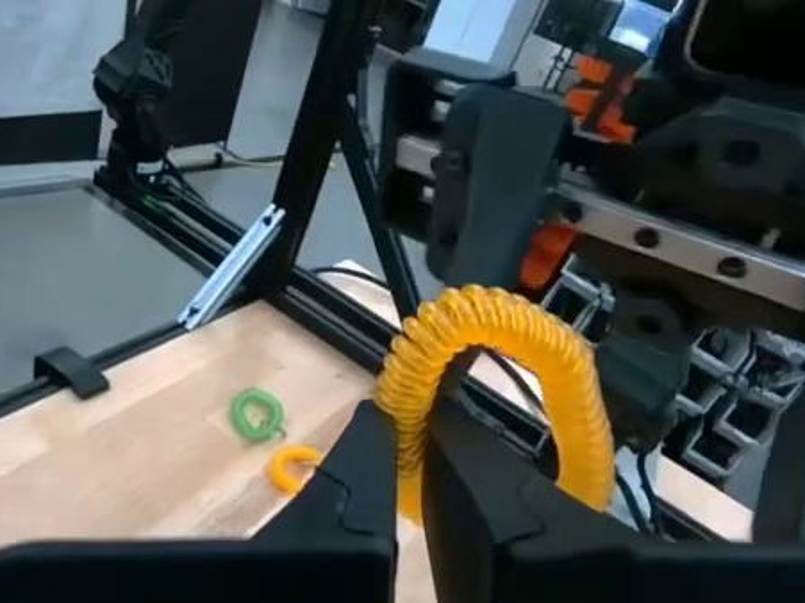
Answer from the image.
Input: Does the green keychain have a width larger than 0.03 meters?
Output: yes
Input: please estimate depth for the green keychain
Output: 0.479 meters
